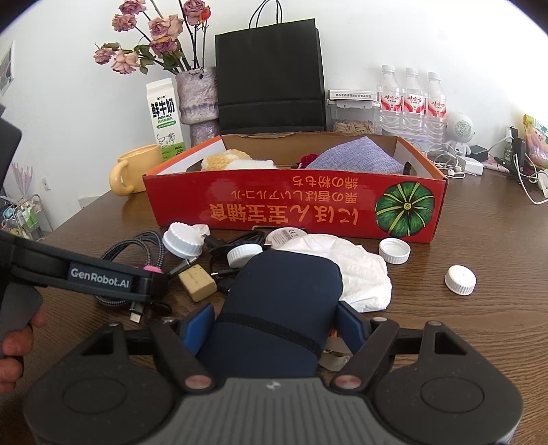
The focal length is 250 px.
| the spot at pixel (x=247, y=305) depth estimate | 125 mm |
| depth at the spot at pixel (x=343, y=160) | 304 mm |
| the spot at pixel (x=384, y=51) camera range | 454 mm |
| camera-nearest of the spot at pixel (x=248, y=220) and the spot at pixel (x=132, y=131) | The spot at pixel (x=248, y=220) |
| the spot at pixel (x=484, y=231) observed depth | 240 mm |
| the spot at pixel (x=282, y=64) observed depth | 460 mm |
